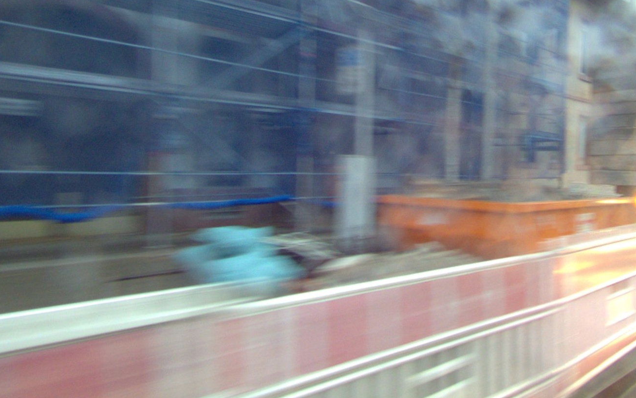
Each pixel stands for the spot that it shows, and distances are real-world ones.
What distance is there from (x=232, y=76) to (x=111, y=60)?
2.33 m

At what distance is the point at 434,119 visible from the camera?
1095 centimetres

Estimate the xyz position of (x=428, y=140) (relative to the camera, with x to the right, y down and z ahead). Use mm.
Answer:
(3090, -1582, 13261)

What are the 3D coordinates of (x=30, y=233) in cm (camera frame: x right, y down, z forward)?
(-458, 51, 819)

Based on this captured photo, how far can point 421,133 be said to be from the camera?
10.7m

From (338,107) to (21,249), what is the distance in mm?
5547

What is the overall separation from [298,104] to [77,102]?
144 inches

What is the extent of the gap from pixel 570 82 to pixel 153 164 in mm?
15940

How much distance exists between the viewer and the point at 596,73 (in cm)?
1068

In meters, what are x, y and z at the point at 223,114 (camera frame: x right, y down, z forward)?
(-1.51, -1.30, 7.83)

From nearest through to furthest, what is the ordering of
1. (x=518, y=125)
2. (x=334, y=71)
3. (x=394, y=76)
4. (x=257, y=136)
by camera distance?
(x=257, y=136) → (x=334, y=71) → (x=394, y=76) → (x=518, y=125)

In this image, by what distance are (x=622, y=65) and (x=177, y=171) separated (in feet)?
31.3

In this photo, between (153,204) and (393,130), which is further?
(393,130)

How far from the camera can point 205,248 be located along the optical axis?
20.4ft

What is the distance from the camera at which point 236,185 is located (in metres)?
9.93

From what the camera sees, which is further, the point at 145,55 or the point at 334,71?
the point at 334,71

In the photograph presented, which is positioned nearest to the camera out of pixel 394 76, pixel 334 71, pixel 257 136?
pixel 257 136

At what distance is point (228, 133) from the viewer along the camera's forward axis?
26.0ft

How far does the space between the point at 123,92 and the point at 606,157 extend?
9944 mm

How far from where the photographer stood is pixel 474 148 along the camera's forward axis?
1180cm

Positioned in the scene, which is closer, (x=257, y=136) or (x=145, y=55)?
(x=145, y=55)

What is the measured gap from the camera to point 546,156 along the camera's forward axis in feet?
55.9

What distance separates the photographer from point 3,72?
20.5 ft
